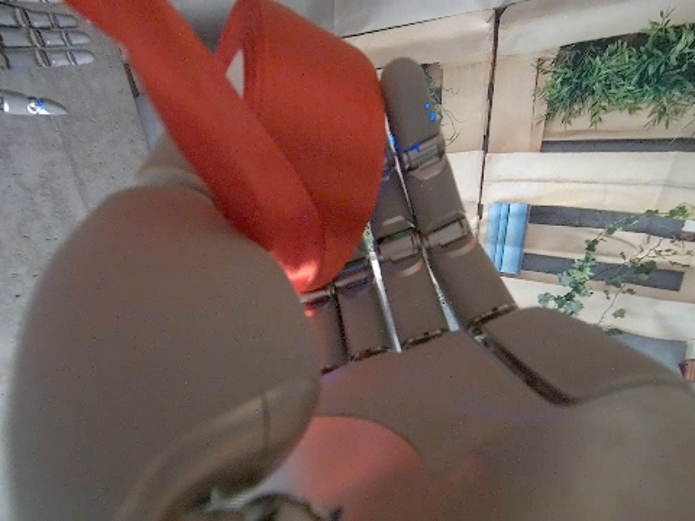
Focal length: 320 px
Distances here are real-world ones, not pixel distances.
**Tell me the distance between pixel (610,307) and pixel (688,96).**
11.6 inches

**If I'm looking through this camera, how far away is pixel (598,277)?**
21.8 inches

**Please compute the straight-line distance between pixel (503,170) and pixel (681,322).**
14.1 inches

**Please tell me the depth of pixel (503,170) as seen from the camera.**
21.8 inches

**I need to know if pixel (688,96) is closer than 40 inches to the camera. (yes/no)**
Yes

